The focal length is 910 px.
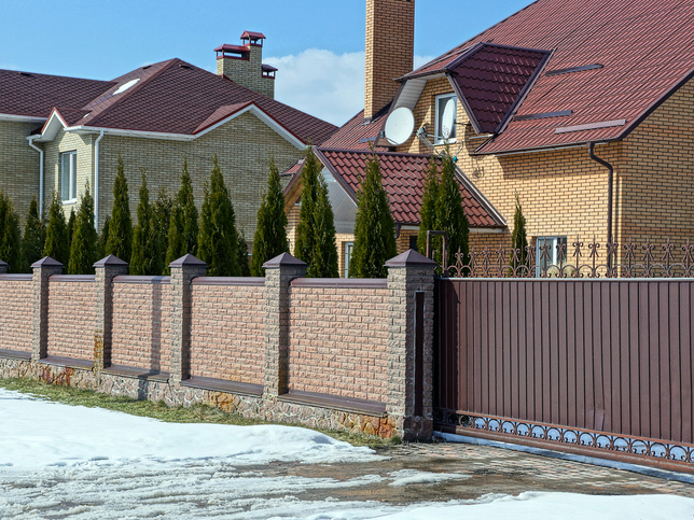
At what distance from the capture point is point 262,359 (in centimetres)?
1184

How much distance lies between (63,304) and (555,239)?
884 cm

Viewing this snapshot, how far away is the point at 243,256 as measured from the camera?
54.6 feet

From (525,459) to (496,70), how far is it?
1061 centimetres

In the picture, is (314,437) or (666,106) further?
(666,106)

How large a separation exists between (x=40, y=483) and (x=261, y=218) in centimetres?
746

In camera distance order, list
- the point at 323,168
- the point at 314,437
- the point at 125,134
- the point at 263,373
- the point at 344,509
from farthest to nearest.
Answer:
1. the point at 125,134
2. the point at 323,168
3. the point at 263,373
4. the point at 314,437
5. the point at 344,509

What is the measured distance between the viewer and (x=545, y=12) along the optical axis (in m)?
21.0

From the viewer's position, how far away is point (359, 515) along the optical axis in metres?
6.54

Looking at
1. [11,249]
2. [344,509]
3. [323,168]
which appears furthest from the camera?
[11,249]

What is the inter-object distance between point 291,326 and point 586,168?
660cm

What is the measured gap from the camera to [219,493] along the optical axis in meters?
7.32

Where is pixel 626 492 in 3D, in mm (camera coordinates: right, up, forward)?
(2282, -1900, 7385)

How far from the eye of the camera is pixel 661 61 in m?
15.6

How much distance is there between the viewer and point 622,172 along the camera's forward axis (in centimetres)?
1470

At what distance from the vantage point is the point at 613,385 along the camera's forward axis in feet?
27.7

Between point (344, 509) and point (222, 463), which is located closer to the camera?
point (344, 509)

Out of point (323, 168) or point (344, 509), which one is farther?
point (323, 168)

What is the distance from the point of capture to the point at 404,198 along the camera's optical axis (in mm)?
16430

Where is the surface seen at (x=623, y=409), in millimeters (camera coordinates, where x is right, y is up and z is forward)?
(2550, -1382, 8348)

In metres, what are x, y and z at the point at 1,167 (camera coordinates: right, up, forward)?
(-10.28, 2.76, 27.08)

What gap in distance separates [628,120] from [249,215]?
48.8 ft

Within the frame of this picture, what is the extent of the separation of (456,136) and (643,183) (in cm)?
431
